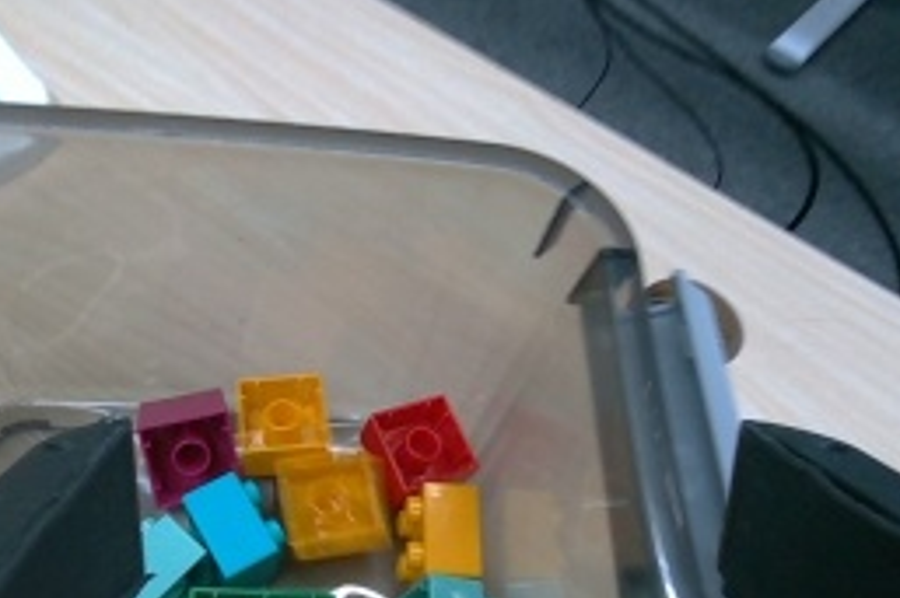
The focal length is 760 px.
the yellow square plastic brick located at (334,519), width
0.035 m.
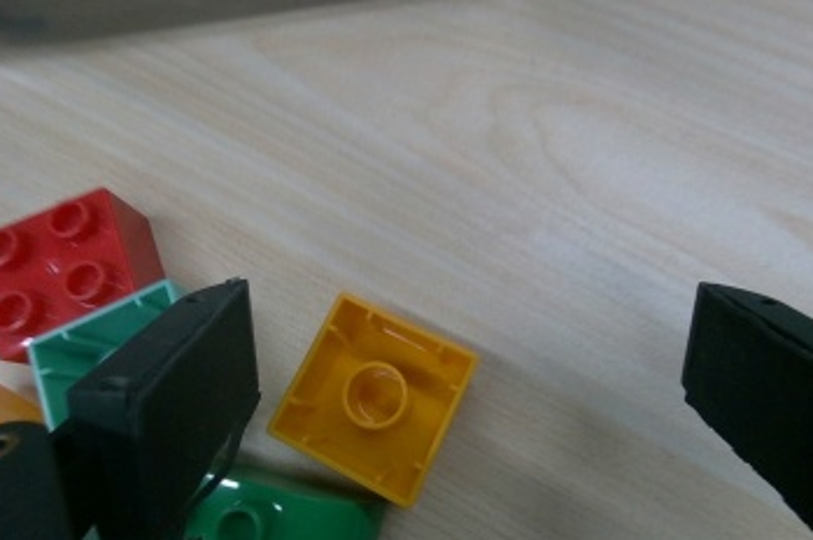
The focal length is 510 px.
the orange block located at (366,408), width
0.031 m.
